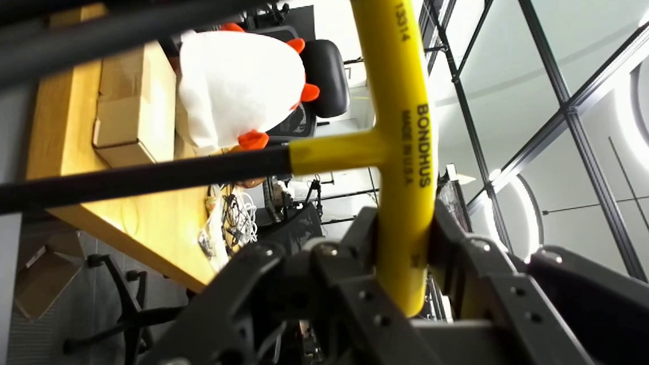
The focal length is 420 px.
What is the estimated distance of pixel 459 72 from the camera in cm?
524.4

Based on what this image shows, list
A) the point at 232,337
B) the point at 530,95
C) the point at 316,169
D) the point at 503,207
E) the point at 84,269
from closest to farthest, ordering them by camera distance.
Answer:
the point at 232,337 < the point at 316,169 < the point at 84,269 < the point at 530,95 < the point at 503,207

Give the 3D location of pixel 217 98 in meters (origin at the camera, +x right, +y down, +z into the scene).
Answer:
(-0.150, -0.118, 0.586)

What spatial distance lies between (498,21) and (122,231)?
4.97 m

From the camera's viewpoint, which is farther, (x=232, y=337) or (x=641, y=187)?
(x=641, y=187)

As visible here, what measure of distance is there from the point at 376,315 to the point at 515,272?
42mm

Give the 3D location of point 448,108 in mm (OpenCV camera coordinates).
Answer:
(1625, -968, 5546)

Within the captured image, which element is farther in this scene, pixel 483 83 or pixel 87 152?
pixel 483 83

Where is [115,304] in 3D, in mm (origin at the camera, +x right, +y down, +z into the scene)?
(-1001, 582, 2003)

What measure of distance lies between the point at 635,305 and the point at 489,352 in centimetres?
4.1

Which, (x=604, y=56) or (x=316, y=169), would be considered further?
(x=604, y=56)

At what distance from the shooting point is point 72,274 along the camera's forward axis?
1.21m

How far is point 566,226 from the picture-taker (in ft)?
13.98

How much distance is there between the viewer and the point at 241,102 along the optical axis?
1.962ft

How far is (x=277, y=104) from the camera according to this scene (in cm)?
62.6

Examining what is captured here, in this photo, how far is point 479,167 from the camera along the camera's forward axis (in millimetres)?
5170

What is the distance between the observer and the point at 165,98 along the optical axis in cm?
48.5

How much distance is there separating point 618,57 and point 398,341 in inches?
161.99

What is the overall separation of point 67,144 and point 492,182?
5.16m

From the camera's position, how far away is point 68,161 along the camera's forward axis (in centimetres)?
34.5

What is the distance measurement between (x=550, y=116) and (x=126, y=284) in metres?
4.05

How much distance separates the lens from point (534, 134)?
4.43 meters

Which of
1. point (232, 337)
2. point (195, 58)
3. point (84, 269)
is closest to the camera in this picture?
point (232, 337)
